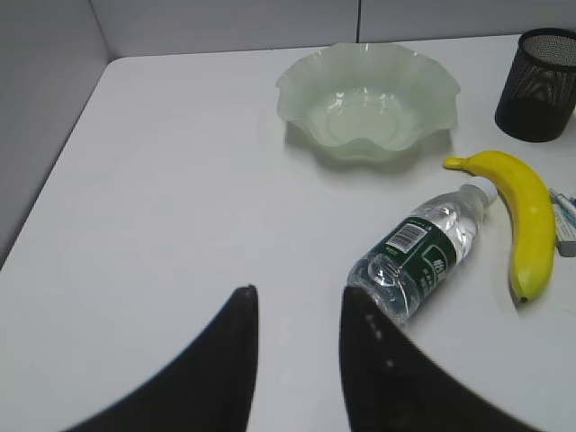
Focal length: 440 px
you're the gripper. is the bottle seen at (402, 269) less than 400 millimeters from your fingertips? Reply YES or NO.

YES

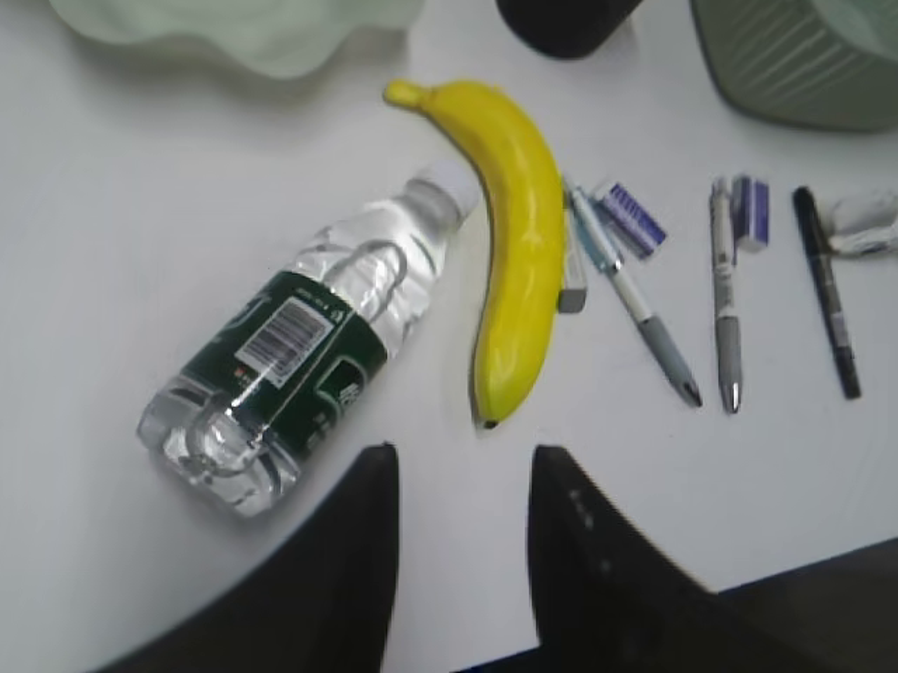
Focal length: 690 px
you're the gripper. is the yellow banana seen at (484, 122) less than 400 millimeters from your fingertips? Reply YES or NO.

YES

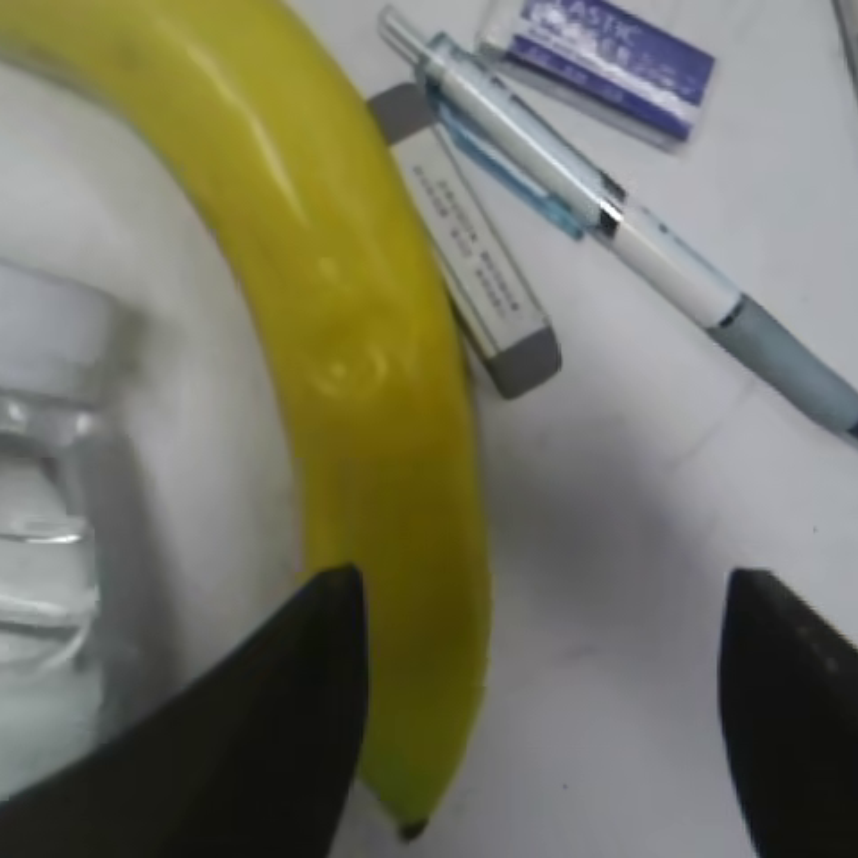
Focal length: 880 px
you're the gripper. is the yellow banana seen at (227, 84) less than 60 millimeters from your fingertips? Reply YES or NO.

NO

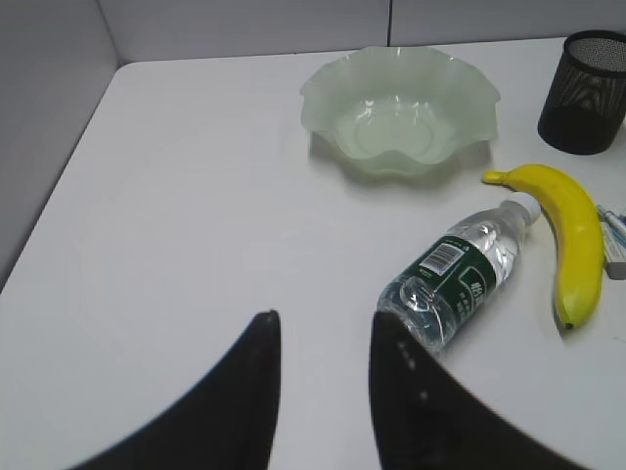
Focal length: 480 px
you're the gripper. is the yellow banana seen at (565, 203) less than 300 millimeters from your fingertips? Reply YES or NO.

NO

